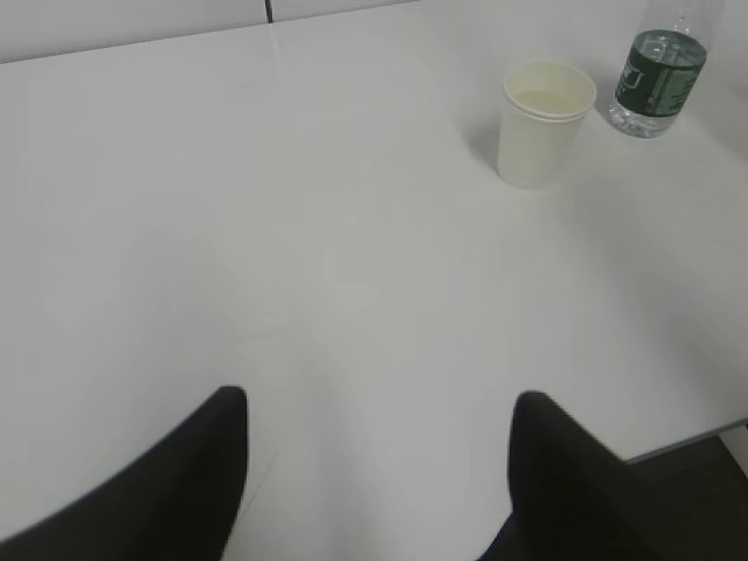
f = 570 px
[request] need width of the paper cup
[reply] Around 59 mm across.
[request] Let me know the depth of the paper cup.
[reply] It's roughly 432 mm from the lens.
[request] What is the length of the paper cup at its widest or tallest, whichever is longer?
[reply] I'd put the paper cup at 101 mm.
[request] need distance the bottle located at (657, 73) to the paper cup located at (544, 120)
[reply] About 133 mm, straight-line.
